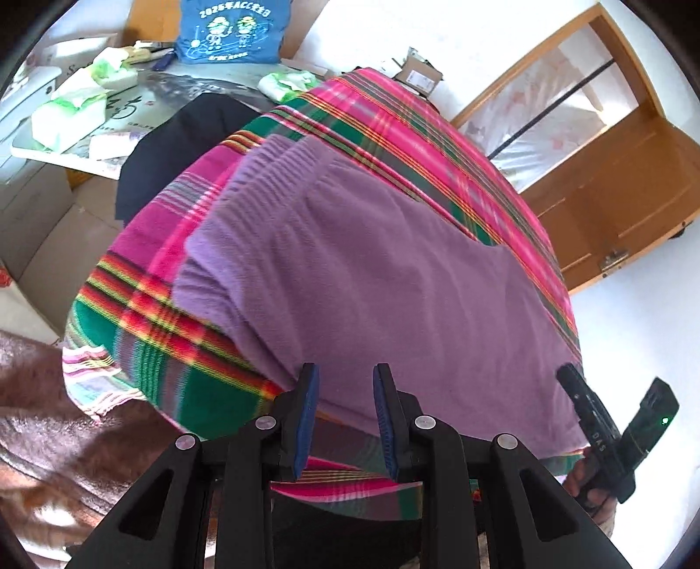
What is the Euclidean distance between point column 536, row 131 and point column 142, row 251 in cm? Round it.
~207 cm
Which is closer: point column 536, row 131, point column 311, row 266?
point column 311, row 266
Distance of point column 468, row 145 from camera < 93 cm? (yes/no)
yes
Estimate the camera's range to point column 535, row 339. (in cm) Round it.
~26 cm
